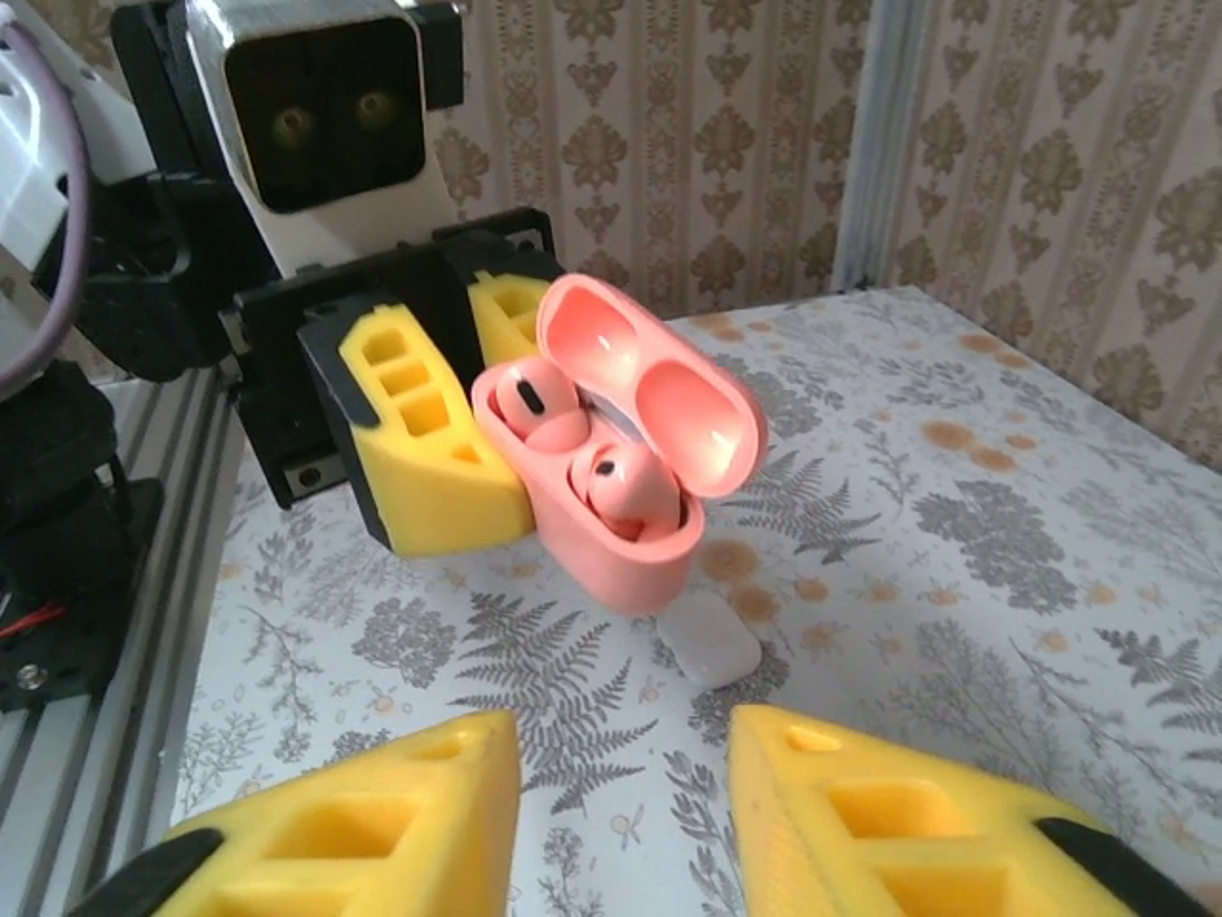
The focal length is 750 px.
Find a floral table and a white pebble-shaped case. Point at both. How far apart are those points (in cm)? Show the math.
Floral table: at (991, 629), depth ≈ 43.1 cm
White pebble-shaped case: at (707, 640), depth ≈ 40.7 cm
Difference in the image plane ≈ 16.9 cm
Depth difference = 43.1 - 40.7 = 2.4 cm
Total distance = sqrt(difference in the image plane^2 + depth difference^2) = sqrt(16.9^2 + 2.4^2) = 17.1 cm
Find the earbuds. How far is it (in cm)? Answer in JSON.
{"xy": [621, 486], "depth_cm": 13.1}
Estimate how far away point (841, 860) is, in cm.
5.8
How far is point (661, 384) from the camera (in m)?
0.144
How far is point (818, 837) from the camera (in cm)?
6.1
